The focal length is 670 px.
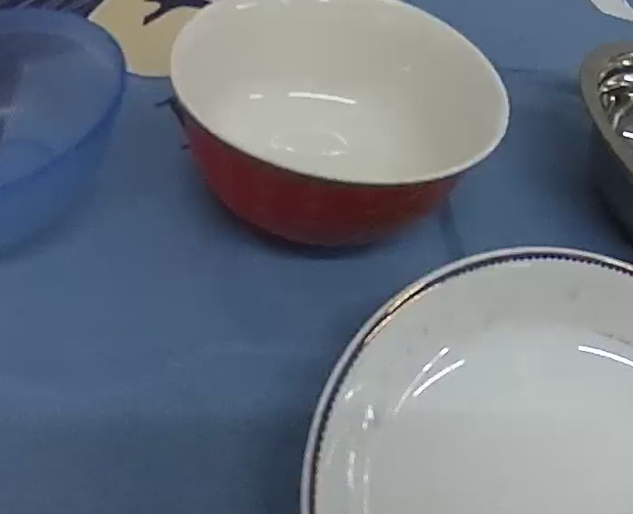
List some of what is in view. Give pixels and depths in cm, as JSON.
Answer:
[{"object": "worktop", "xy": [7, 408], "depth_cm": 18.0}, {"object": "red bowl", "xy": [336, 115], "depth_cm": 25.5}, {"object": "white plate", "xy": [556, 462], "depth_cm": 17.3}]

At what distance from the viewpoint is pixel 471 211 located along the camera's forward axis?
0.258 meters

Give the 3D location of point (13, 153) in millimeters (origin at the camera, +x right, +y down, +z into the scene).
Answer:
(-119, -44, 242)

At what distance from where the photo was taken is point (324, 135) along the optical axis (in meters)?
0.251

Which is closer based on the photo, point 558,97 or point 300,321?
point 300,321

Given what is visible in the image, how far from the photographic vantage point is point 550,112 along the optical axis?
1.032 feet

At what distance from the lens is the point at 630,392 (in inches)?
7.46

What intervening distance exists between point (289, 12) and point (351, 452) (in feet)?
0.537

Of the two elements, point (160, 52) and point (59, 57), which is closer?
point (59, 57)

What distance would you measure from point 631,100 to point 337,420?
217mm

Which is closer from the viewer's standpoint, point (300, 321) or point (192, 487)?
point (192, 487)

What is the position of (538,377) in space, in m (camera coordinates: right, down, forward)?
(0.065, 0.035, 0.189)

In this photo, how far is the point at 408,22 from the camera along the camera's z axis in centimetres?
24.3

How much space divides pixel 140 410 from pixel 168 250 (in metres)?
0.059

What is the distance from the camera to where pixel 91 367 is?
0.630ft

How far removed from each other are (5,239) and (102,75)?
0.208 feet

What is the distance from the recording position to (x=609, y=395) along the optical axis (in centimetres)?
18.8

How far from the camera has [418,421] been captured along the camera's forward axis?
6.68 inches
